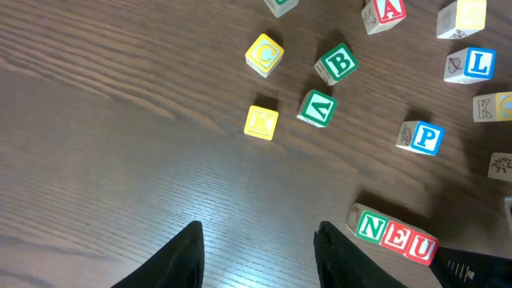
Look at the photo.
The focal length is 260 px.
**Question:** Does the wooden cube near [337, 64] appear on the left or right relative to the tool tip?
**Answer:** right

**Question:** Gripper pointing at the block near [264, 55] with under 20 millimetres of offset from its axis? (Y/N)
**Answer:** N

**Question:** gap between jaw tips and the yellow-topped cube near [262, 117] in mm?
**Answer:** 184 millimetres

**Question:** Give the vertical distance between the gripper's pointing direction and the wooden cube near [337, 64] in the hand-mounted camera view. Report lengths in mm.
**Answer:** up 29 millimetres

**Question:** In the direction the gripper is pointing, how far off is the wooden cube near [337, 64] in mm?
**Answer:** 205 millimetres

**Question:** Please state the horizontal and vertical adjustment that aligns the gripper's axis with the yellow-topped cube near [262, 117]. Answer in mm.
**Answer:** right 5 millimetres, down 21 millimetres

